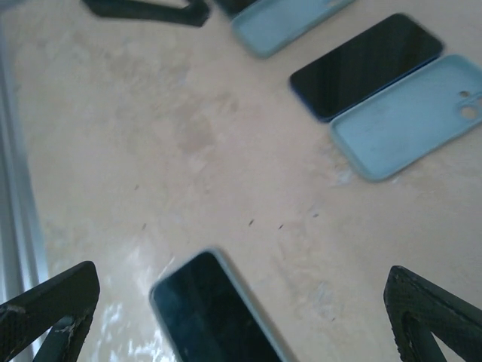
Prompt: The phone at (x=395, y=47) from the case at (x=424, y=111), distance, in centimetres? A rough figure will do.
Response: Just about 8 cm.

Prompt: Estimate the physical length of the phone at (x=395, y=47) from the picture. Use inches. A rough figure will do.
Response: I'd say 6 in.

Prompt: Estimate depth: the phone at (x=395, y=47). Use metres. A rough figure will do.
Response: 0.31 m from the camera.

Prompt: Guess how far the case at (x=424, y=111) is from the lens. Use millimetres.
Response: Somewhere near 280 mm.

